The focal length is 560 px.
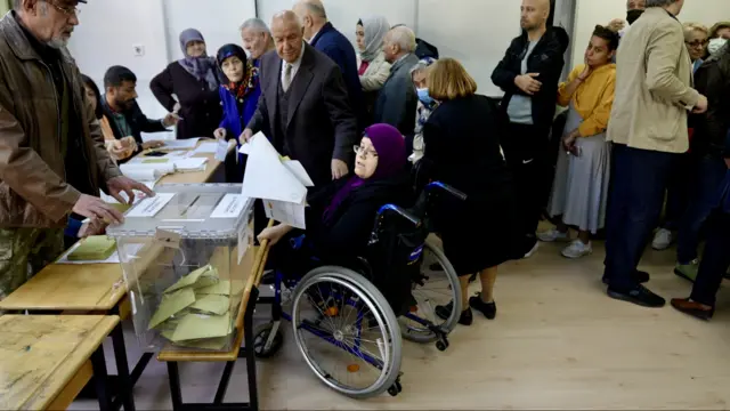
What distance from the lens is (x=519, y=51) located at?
3.34m

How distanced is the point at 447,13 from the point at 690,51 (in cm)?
182

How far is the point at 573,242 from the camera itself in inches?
138

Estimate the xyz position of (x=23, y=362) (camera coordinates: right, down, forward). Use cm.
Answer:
(-76, 35, 124)

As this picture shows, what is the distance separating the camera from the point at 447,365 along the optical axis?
237 cm

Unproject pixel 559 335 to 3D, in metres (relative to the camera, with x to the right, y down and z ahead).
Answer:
(0.90, 0.60, 2.60)

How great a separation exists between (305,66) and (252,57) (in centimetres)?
96

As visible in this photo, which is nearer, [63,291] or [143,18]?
[63,291]

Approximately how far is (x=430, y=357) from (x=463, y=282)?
15.6 inches

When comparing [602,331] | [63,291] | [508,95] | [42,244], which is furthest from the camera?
[508,95]

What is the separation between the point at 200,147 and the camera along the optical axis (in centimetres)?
328

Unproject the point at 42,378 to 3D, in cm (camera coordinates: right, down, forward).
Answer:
(-69, 37, 119)

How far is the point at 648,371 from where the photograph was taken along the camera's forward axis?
7.63ft

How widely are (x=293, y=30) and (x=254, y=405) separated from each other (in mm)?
1582

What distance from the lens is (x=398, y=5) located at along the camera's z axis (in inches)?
179

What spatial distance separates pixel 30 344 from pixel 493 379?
1672mm

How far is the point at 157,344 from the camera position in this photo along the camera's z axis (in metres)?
1.70

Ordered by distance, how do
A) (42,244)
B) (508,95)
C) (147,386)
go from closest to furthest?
(42,244) → (147,386) → (508,95)

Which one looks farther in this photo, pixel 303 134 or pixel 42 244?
pixel 303 134

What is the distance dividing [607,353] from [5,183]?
237 centimetres

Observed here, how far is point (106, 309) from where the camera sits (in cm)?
154

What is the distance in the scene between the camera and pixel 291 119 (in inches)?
105

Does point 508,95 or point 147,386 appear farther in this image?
point 508,95
